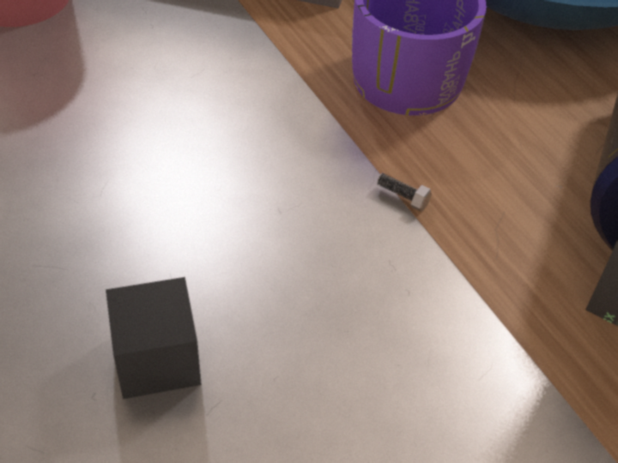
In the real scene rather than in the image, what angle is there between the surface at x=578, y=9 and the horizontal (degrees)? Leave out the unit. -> 67
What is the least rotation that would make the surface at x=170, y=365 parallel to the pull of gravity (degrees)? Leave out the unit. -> 0
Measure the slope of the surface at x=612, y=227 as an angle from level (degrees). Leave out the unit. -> 90
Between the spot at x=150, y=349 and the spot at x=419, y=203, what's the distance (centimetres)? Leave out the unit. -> 13
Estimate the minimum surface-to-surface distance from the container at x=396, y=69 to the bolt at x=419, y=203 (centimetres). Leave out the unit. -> 4
